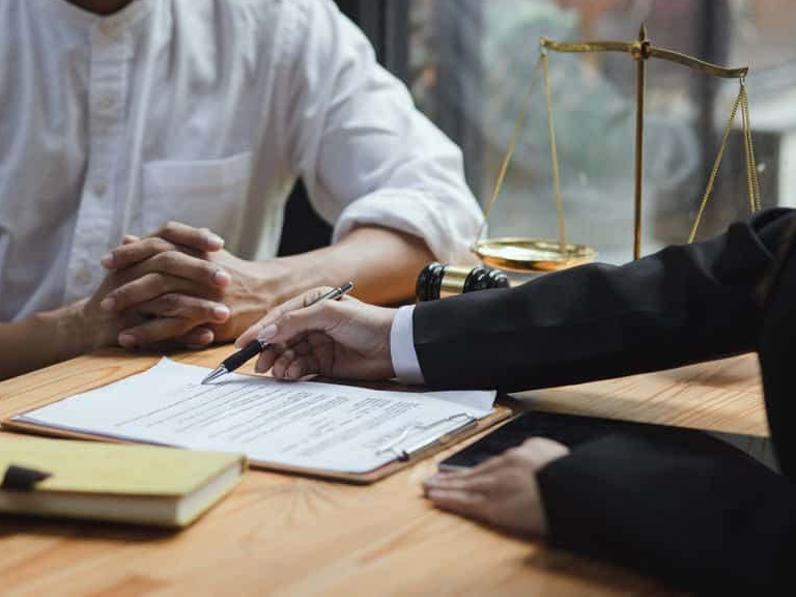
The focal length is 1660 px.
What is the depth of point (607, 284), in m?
1.288
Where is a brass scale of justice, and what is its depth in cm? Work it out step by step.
Pixel: (576, 252)
Endpoints: (483, 260), (744, 67)
Size in pixels = √((744 - 483)² + (260 - 67)²) = 325 px
Physical size ≈ 32.2 cm
Distance = focal length × physical size / size in pixels = 1660 × 32.2 / 325 = 164.5 cm
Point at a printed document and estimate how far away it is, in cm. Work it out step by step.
Pixel: (262, 416)
Endpoints: (18, 416), (490, 411)
Size in pixels = √((490 - 18)² + (416 - 411)²) = 472 px
Physical size ≈ 35.5 cm
Distance = focal length × physical size / size in pixels = 1660 × 35.5 / 472 = 124.9 cm
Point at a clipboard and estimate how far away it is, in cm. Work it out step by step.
Pixel: (398, 447)
Endpoints: (0, 422), (506, 418)
Size in pixels = √((506 - 0)² + (422 - 418)²) = 506 px
Physical size ≈ 35.9 cm
Distance = focal length × physical size / size in pixels = 1660 × 35.9 / 506 = 117.8 cm
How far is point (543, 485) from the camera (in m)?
1.040
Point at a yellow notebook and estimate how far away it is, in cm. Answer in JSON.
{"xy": [65, 478], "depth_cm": 107.2}
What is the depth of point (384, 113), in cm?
191.4
